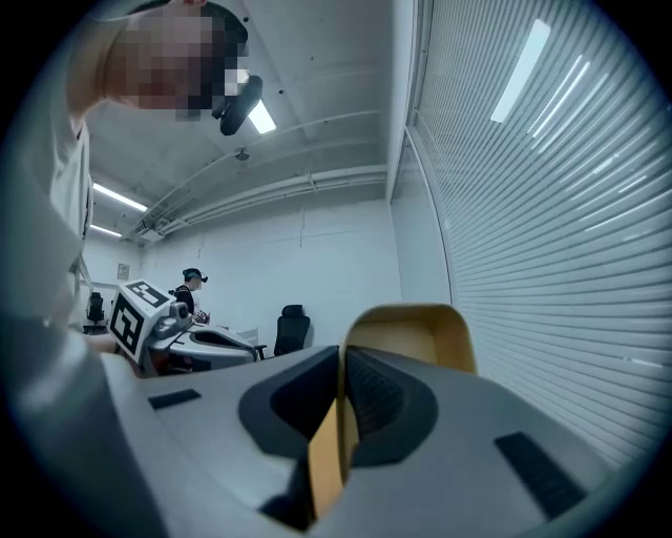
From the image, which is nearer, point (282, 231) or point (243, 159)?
point (243, 159)

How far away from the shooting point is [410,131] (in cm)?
86.3

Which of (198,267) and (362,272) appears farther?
(198,267)

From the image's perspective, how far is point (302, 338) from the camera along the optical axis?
1.932 m

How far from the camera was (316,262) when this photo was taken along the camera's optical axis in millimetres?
2256

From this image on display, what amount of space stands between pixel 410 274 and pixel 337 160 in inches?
81.40

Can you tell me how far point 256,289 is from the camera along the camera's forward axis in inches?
92.31

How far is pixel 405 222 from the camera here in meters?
1.407

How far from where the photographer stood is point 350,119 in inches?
69.43

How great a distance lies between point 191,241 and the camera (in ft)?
9.310

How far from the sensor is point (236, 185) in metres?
2.474

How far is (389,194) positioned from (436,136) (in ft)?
4.351

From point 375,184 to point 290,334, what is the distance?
2566 mm

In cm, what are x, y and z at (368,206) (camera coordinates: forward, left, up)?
(226.7, -44.4, 87.7)

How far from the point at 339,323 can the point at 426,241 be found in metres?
1.558

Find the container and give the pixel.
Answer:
(420, 334)

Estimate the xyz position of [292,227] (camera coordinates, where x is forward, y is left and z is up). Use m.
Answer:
(2.424, 0.733, 0.596)

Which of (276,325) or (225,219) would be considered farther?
(225,219)
